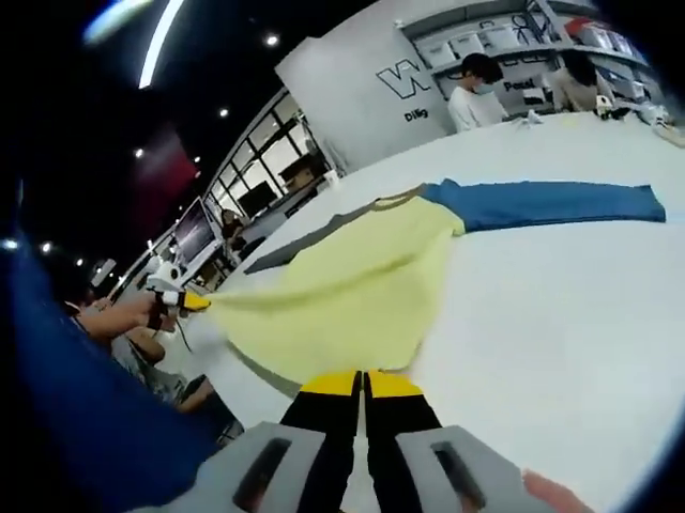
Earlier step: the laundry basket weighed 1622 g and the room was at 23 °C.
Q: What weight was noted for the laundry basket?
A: The laundry basket weighed 1622 g.
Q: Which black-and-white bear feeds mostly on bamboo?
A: The giant panda feeds mostly on bamboo.
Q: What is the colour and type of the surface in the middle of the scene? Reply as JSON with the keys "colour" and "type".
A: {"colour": "white", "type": "table"}
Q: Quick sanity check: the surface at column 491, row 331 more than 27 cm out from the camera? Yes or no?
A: no
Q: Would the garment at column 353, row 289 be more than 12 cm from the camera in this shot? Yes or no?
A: yes
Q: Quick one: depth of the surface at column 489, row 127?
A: 71.2 cm
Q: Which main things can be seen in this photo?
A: In view are a yellow and blue long-sleeved shirt, a white table, yellow-tipped grippers, several people, shelves and a monitor.
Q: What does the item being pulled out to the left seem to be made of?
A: It seems to be made of soft, thin fabric.
